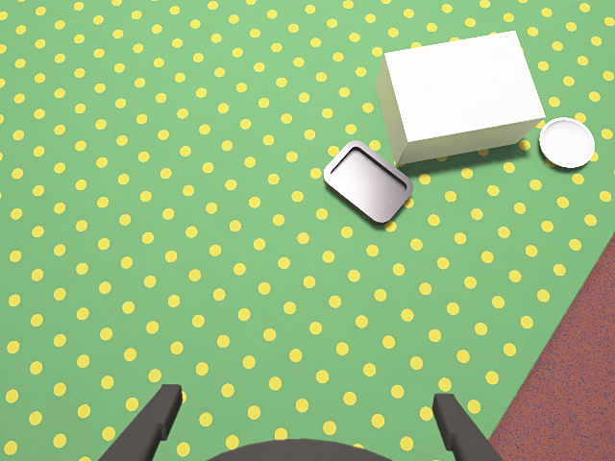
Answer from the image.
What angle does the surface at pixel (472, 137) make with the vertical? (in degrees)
roughly 0°
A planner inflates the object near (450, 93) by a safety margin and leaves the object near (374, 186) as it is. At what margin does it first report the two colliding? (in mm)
roughly 10 mm
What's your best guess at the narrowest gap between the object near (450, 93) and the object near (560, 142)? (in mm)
roughly 22 mm
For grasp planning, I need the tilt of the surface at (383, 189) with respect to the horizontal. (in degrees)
roughly 0°
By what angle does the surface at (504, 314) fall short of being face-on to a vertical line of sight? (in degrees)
roughly 0°
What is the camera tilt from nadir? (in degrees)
roughly 13°
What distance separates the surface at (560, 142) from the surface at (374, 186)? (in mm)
roughly 235 mm
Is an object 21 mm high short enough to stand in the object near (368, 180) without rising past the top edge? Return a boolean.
false
